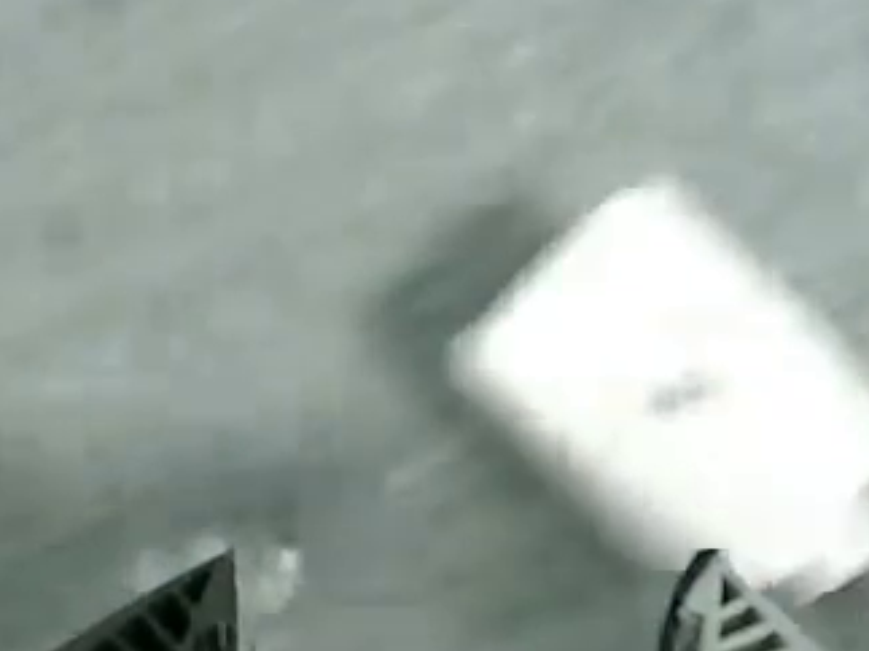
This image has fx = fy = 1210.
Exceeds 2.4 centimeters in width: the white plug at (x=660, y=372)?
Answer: Yes
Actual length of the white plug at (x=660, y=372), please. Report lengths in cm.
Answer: 6.1
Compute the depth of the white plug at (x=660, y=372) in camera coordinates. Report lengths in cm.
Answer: 16.5
